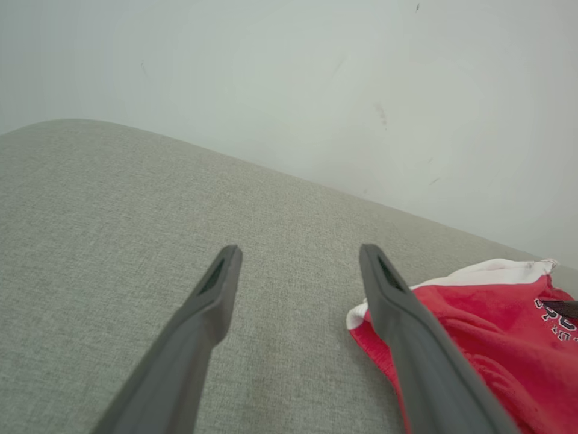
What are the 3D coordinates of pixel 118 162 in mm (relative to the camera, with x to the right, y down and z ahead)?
(-170, -55, 292)

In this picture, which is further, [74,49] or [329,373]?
[74,49]

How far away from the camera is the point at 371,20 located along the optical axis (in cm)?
43.7

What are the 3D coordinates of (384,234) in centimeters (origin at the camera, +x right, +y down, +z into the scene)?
(10.2, 1.9, 31.6)

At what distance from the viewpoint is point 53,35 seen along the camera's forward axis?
1.583 feet

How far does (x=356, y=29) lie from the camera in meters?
0.45

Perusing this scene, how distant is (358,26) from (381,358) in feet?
1.54

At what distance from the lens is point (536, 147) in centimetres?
53.7

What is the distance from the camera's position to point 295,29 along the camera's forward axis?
1.478 feet

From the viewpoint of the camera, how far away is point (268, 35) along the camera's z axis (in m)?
0.46

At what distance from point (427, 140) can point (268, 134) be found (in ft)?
0.98

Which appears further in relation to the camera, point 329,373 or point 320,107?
point 320,107

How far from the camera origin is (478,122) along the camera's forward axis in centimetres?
51.6

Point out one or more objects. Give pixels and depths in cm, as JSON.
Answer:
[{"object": "pale wall", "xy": [330, 73], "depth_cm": 48.3}, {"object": "garment", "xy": [510, 349], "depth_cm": 16.6}]

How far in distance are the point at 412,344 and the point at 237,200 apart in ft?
0.78

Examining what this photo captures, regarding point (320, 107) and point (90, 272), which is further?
point (320, 107)

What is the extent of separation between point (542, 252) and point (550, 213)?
4.53 inches

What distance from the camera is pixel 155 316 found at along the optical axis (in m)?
0.17
